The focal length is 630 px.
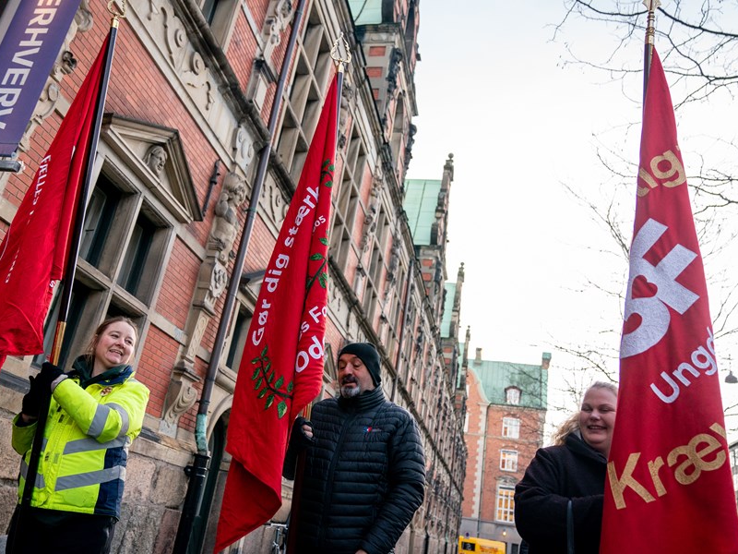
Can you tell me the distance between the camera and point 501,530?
58.7m

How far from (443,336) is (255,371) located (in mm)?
40806

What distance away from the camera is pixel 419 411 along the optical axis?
28.6 m

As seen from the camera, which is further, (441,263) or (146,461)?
(441,263)

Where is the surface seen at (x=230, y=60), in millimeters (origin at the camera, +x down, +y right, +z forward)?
(-2865, -1843, 8250)

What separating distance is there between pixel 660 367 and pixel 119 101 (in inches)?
207

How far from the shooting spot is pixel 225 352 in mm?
8742

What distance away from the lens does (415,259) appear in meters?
24.7

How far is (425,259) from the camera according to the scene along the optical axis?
104ft

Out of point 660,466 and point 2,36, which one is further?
point 2,36

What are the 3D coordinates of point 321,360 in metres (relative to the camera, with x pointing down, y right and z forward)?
(0.56, -0.32, 4.18)

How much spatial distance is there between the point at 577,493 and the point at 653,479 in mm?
477

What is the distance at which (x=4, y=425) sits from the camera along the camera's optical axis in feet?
15.2

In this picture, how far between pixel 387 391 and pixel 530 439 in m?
43.1

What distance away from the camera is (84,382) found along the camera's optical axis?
3071 millimetres

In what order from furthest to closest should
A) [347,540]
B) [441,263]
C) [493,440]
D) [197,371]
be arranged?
[493,440], [441,263], [197,371], [347,540]

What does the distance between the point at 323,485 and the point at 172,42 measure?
5.35 m

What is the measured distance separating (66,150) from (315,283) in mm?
1766

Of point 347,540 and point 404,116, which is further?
point 404,116

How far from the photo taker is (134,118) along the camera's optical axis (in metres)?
5.98

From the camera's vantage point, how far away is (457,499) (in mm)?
51207

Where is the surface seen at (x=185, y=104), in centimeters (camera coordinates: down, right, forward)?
(-199, -212, 719)

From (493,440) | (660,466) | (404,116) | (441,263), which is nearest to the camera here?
(660,466)
